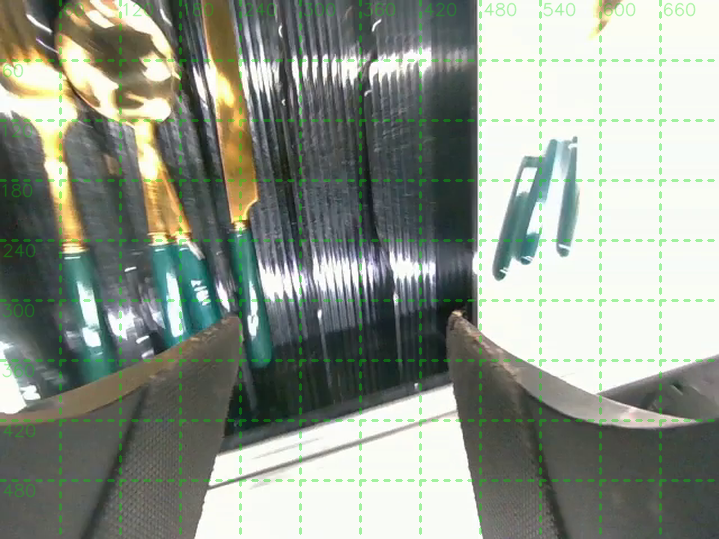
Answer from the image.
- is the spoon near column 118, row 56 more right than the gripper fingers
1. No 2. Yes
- 1. No
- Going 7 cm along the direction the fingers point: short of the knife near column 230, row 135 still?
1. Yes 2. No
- 1. Yes
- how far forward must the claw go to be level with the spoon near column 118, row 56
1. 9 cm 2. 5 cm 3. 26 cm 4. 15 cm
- 1. 9 cm
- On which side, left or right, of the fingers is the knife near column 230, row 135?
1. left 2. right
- 1. left
